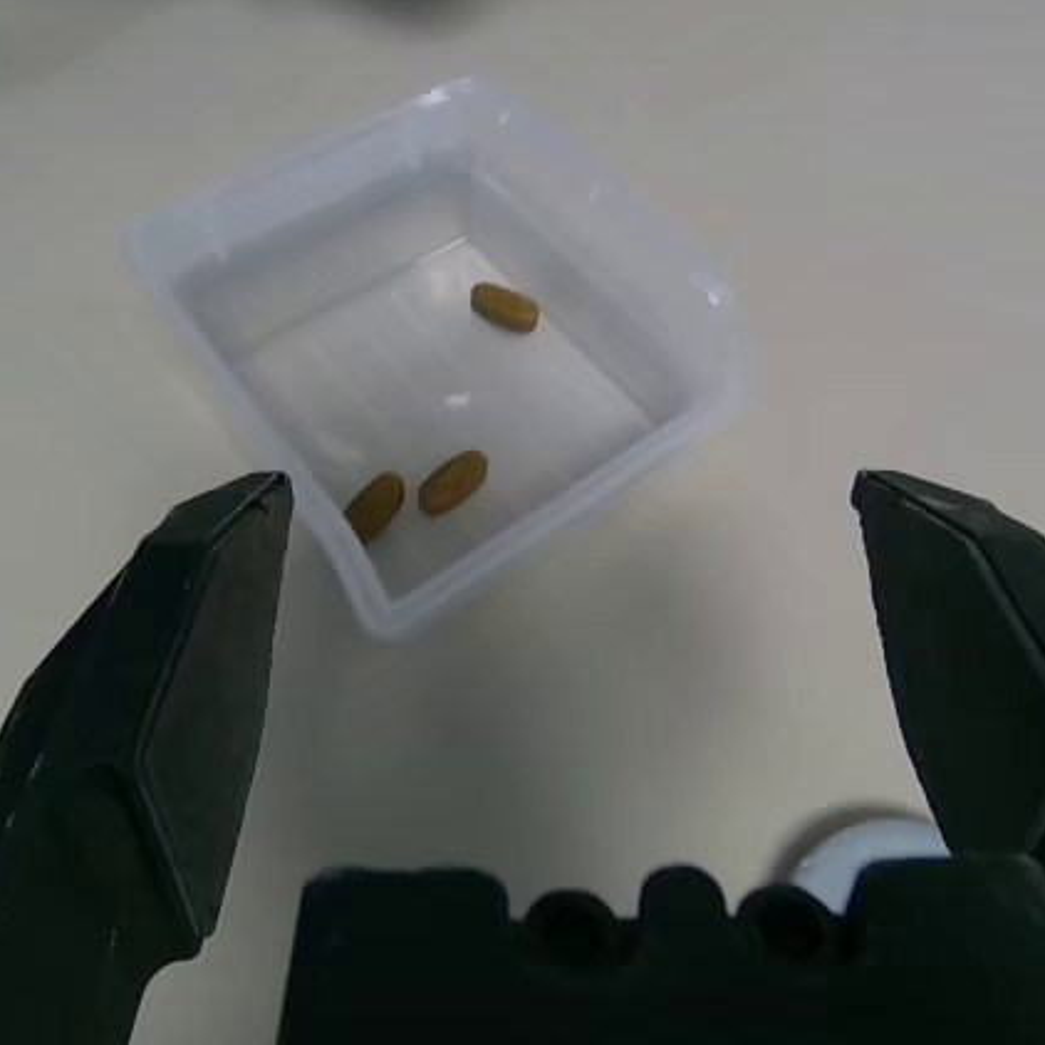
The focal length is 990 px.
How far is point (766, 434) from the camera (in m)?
0.207
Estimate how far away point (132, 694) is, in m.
0.079
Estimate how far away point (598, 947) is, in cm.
6.2
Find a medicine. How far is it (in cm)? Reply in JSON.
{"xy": [454, 484], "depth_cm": 19.6}
